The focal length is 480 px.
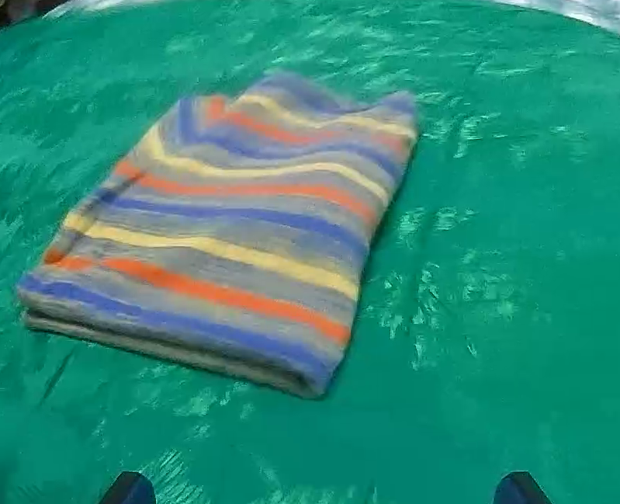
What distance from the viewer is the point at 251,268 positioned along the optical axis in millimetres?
249

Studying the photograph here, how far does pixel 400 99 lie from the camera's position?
385mm

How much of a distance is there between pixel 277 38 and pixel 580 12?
2.624 feet

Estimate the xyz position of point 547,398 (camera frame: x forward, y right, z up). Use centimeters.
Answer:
(20.2, 11.6, -6.7)

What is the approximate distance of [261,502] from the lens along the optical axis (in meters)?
0.173

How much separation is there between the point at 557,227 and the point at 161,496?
289 mm

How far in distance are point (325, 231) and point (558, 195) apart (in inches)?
7.50

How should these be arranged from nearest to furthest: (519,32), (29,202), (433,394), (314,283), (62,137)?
1. (433,394)
2. (314,283)
3. (29,202)
4. (62,137)
5. (519,32)

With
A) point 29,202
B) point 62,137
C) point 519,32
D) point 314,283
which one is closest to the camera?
point 314,283

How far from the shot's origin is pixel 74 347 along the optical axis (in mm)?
236

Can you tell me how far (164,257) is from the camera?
0.258 m

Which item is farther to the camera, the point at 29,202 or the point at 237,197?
the point at 29,202

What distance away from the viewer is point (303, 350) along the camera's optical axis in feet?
0.692

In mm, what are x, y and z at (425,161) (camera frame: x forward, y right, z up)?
(354, 87, 71)

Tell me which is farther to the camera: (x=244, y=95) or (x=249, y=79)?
(x=249, y=79)

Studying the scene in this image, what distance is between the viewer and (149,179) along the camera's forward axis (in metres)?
0.315

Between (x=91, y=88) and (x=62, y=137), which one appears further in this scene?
(x=91, y=88)

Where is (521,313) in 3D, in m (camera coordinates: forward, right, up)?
(0.242, 0.116, -0.030)

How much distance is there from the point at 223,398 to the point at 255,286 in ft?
0.194

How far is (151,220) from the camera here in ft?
0.932

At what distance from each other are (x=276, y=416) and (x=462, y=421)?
0.277 feet

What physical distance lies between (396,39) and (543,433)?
0.570 m

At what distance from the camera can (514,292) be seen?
0.832ft
